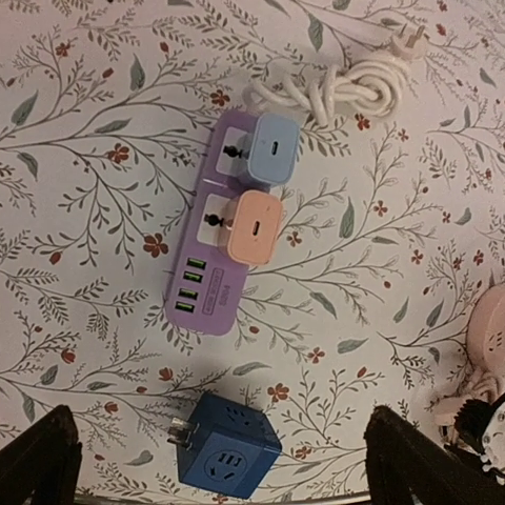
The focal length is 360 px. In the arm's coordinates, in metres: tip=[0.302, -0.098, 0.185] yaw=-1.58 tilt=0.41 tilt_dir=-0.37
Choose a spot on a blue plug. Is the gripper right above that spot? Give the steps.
Blue plug: pixel (227, 442)
Where the gripper would land: (188, 310)
Gap right in the picture ≈ 0.024 m
Gap up in the picture ≈ -0.092 m
Picture right, in the arm's axes = (cos(yaw), sin(yaw)) = (cos(-1.58), sin(-1.58)) = (-0.009, -1.000)
Picture up, in the arm's axes = (-sin(yaw), cos(yaw)) = (1.000, -0.009)
Move = gap right * picture right + gap up * picture up = 0.024 * (-0.009, -1.000) + (-0.092) * (1.000, -0.009) = (-0.092, -0.023) m
Target = tip + move = (0.302, -0.098) + (-0.092, -0.023) = (0.210, -0.121) m
Distance to move = sqrt((-0.092)^2 + (-0.023)^2) = 0.095 m
Lined up (within 0.02 m)? 0.095 >= 0.02, so no
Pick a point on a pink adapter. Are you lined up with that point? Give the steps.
Pink adapter: pixel (503, 316)
Where the gripper would land: (188, 310)
Gap right in the picture ≈ 0.325 m
Gap up in the picture ≈ -0.032 m
Picture right, in the arm's axes = (cos(yaw), sin(yaw)) = (cos(-1.58), sin(-1.58)) = (-0.009, -1.000)
Picture up, in the arm's axes = (-sin(yaw), cos(yaw)) = (1.000, -0.009)
Move = gap right * picture right + gap up * picture up = 0.325 * (-0.009, -1.000) + (-0.032) * (1.000, -0.009) = (-0.035, -0.325) m
Target = tip + move = (0.302, -0.098) + (-0.035, -0.325) = (0.267, -0.423) m
Distance to move = sqrt((-0.035)^2 + (-0.325)^2) = 0.327 m
Lined up (within 0.02 m)? 0.327 >= 0.02, so no
